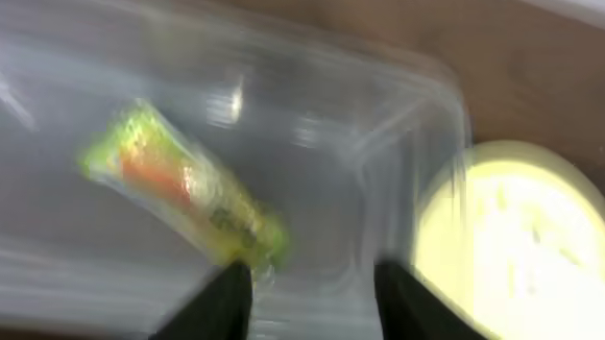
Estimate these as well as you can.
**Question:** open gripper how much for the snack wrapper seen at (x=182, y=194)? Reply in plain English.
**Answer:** Somewhere near 2.0 inches.

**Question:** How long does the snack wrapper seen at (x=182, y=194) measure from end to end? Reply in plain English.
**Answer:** Approximately 5.6 inches.

